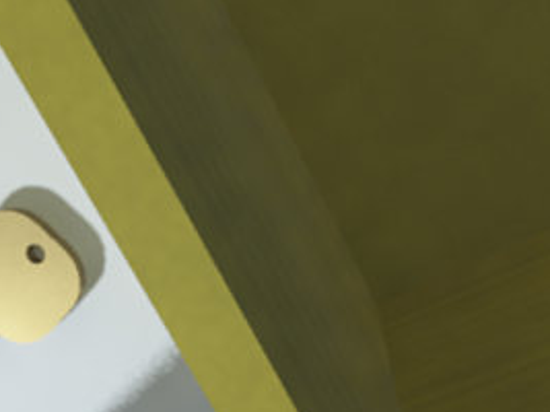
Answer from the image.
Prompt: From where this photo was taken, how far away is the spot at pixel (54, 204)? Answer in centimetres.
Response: Somewhere near 12.0 cm.

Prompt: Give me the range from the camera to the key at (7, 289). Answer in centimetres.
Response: The camera is 11.9 cm from the key at (7, 289).

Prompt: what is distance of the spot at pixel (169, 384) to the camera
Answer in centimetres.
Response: It's 12.4 cm away.

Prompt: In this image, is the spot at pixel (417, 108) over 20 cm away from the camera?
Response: no

